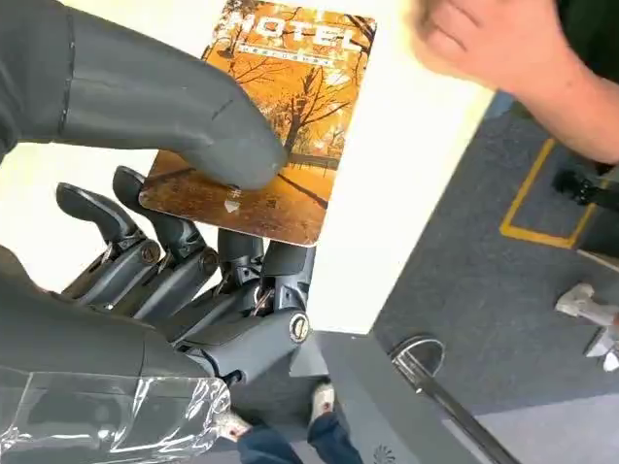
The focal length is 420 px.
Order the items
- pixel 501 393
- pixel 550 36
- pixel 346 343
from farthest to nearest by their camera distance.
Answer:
1. pixel 501 393
2. pixel 346 343
3. pixel 550 36

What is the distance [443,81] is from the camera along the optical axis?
405 millimetres

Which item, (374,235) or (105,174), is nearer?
(105,174)

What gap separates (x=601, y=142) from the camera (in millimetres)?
493

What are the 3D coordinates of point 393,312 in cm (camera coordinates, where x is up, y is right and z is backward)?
(-34.1, 34.9, -181.5)

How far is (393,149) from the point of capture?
1.345 ft

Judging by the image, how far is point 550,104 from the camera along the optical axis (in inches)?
16.90

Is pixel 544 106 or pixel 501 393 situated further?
pixel 501 393

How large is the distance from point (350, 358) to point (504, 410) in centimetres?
199.2

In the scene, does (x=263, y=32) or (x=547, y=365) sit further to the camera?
(x=547, y=365)

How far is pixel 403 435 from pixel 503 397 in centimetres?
191.0

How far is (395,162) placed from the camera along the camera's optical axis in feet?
1.372

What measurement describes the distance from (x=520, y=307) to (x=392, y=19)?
232.3cm

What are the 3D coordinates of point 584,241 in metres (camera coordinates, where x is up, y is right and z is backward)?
(-0.051, 1.473, -2.377)

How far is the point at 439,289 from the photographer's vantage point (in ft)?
6.266

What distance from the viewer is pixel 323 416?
5.352 feet

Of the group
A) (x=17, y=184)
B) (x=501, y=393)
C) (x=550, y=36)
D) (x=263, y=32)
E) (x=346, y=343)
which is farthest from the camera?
(x=501, y=393)

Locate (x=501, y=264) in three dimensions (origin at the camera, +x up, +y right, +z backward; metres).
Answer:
(-0.155, 0.904, -2.064)

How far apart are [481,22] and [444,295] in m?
1.735

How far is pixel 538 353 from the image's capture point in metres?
2.706

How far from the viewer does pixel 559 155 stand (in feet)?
6.203

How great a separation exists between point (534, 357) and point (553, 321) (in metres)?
0.268

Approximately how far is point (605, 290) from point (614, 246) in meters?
0.348
